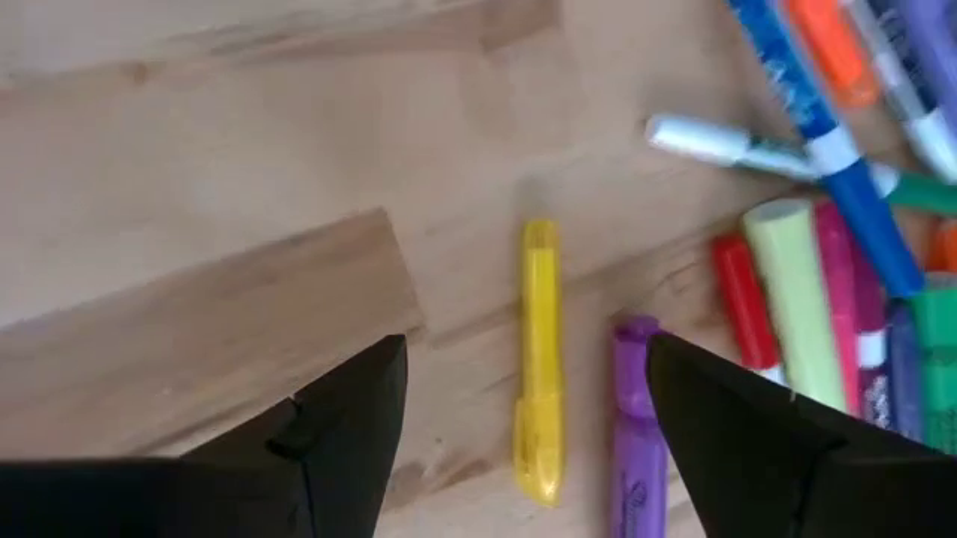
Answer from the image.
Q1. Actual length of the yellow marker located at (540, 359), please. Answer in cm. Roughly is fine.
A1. About 9cm.

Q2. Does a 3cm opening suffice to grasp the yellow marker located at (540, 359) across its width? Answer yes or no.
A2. Yes.

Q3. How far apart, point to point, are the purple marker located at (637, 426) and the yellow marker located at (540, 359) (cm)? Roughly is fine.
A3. About 4cm.

